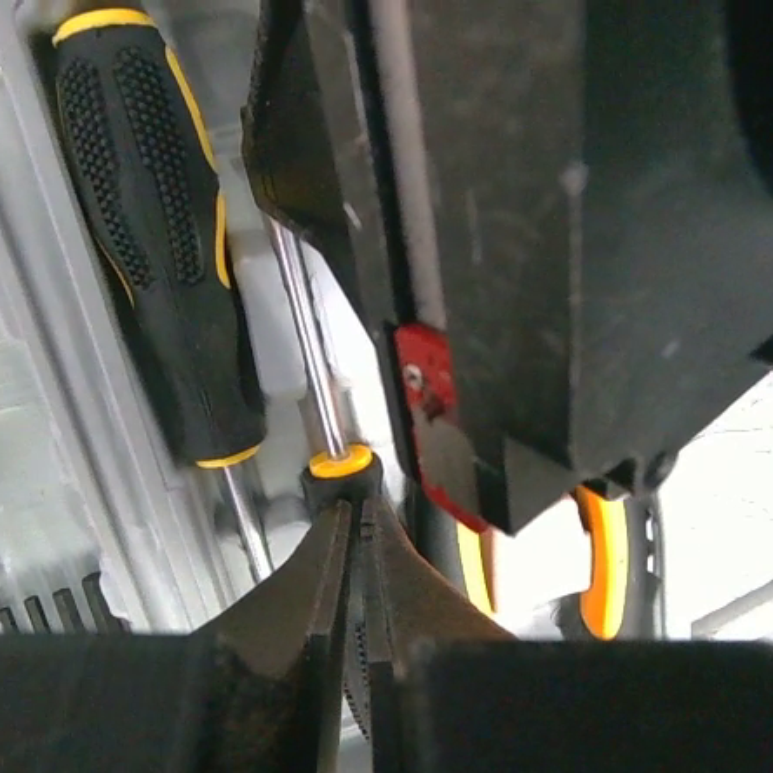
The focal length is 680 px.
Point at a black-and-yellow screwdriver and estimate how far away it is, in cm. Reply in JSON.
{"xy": [134, 134], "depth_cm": 11.4}
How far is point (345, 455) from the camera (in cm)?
14.6
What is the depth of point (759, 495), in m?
0.200
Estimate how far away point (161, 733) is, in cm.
3.1
